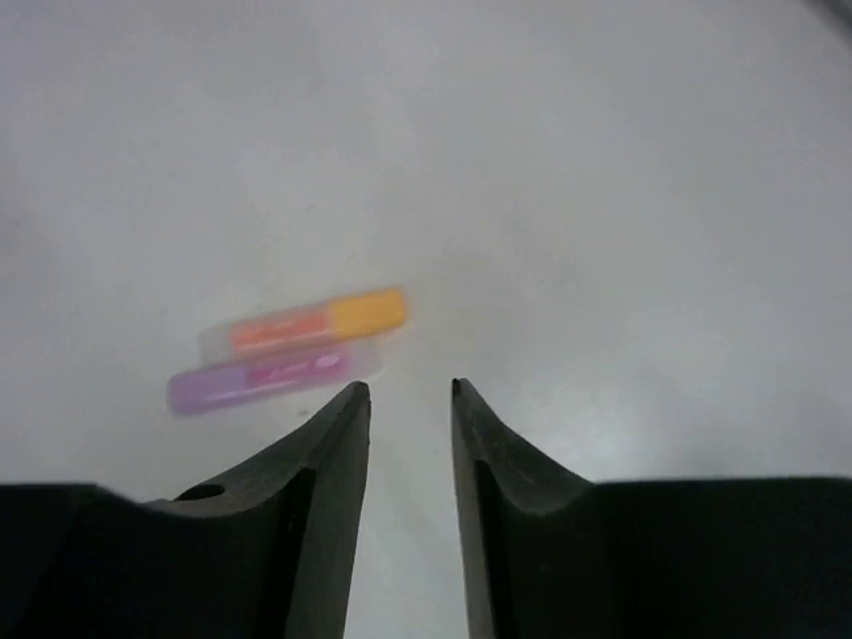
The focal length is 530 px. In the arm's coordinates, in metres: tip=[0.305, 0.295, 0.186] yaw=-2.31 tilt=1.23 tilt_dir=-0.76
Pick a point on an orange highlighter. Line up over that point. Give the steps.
Orange highlighter: at (377, 312)
Going straight down, the gripper lands at: (402, 454)
Offset right in the picture ≈ -0.015 m
Offset up in the picture ≈ 0.079 m
Picture right, in the arm's axes = (cos(yaw), sin(yaw)) = (cos(-2.31), sin(-2.31)) = (-0.674, -0.739)
Picture up, in the arm's axes = (-sin(yaw), cos(yaw)) = (0.739, -0.674)
Move = offset right · picture right + offset up · picture up = -0.015 · (-0.674, -0.739) + 0.079 · (0.739, -0.674) = (0.068, -0.042) m
New position = tip + move = (0.305, 0.295) + (0.068, -0.042) = (0.373, 0.253) m
Length of the move = √(0.068² + (-0.042)²) = 0.080 m
Lined up already (within 0.02 m)? 0.080 ≥ 0.02, so no
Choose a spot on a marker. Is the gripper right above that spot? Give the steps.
Marker: at (217, 386)
Going straight down, the gripper lands at: (402, 454)
Offset right in the picture ≈ -0.106 m
Offset up in the picture ≈ 0.037 m
Picture right, in the arm's axes = (cos(yaw), sin(yaw)) = (cos(-2.31), sin(-2.31)) = (-0.674, -0.739)
Picture up, in the arm's axes = (-sin(yaw), cos(yaw)) = (0.739, -0.674)
Move = offset right · picture right + offset up · picture up = -0.106 · (-0.674, -0.739) + 0.037 · (0.739, -0.674) = (0.099, 0.053) m
New position = tip + move = (0.305, 0.295) + (0.099, 0.053) = (0.404, 0.348) m
Length of the move = √(0.099² + 0.053²) = 0.112 m
Lined up (within 0.02 m)? 0.112 ≥ 0.02, so no
